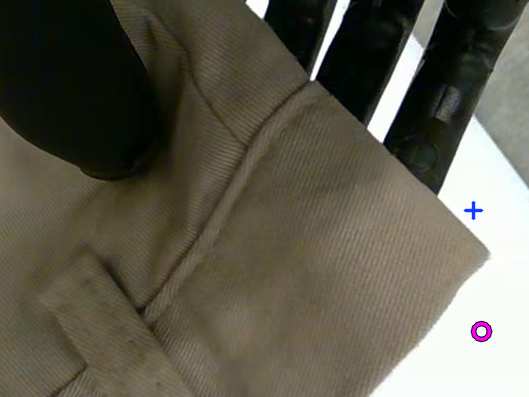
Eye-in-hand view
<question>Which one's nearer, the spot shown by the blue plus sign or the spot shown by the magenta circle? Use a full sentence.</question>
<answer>In the comparison between the spot shown by the blue plus sign and the spot shown by the magenta circle, the closer to the camera is the spot shown by the magenta circle.</answer>
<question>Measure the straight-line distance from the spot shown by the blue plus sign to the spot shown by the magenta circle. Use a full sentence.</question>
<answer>In the real scene, the spot shown by the blue plus sign and the spot shown by the magenta circle are separated by 0.117 m, point to point.</answer>
